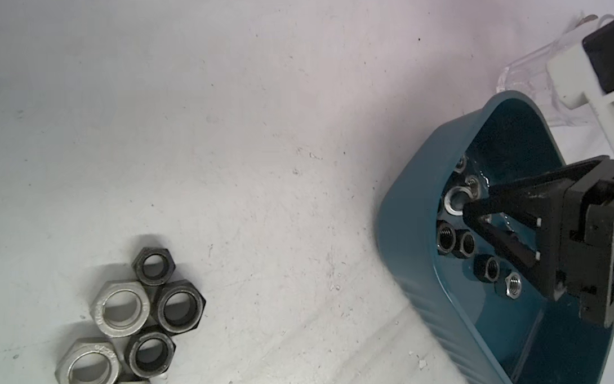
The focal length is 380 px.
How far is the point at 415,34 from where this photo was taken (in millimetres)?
310

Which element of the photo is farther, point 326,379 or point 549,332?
point 549,332

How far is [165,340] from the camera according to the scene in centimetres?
19.1

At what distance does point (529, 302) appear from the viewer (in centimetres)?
36.0

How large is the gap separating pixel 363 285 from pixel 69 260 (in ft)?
0.588

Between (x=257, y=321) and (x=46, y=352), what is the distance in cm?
10.3

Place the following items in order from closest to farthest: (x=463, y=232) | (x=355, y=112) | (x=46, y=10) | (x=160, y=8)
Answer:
1. (x=46, y=10)
2. (x=160, y=8)
3. (x=355, y=112)
4. (x=463, y=232)

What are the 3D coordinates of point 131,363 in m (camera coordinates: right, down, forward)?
(-0.083, 0.077, 0.183)

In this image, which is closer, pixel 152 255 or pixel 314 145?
pixel 152 255

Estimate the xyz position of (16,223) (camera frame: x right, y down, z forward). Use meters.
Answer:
(-0.128, 0.013, 0.170)

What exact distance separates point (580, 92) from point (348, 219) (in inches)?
5.79

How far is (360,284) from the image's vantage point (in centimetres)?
26.8

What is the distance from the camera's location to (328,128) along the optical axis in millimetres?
260

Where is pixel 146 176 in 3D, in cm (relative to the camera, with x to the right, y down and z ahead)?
(-8.3, -0.7, 19.9)

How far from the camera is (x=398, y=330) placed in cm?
28.4

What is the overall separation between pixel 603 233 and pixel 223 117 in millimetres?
212

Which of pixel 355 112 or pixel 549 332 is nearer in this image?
pixel 355 112

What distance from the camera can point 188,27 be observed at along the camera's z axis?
21.4 centimetres

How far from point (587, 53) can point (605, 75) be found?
0.043 feet

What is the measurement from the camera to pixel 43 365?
0.567ft

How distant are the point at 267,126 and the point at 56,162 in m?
0.111

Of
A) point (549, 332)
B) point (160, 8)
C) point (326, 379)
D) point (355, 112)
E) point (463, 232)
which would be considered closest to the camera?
point (160, 8)

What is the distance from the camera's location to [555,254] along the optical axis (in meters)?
0.214
